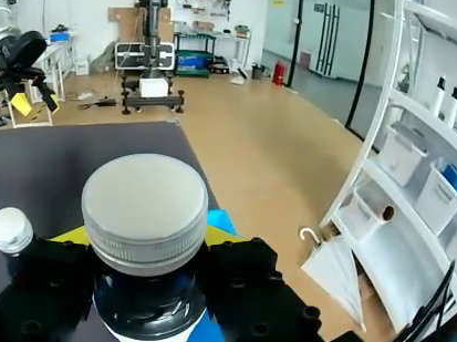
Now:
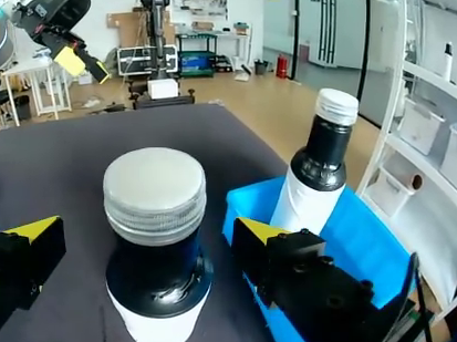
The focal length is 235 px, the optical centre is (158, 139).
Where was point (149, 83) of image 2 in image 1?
[141, 81]
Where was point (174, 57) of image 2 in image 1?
[170, 55]
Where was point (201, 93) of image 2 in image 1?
[194, 94]
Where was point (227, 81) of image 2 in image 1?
[222, 83]
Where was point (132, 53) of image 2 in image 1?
[128, 48]
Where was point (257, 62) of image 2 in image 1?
[254, 66]
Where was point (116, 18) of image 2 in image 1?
[118, 12]
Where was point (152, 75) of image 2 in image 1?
[144, 73]
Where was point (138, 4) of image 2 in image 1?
[138, 2]
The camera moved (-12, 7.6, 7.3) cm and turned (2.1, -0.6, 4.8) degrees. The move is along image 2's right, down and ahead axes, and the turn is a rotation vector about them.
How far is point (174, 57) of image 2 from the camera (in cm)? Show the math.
Same point in image 1: (170, 55)
Lens distortion: too large to triangulate
Depth by eye ≈ 347.4 cm
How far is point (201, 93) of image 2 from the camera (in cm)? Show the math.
Same point in image 1: (194, 94)
Lens distortion: small
With the camera's turn undone = (194, 94) rotated by (-2.1, 0.6, -4.8) degrees = (193, 100)
Shift in x = 193 - 201 = -8 px, too small to triangulate
Depth by eye ≈ 307.6 cm
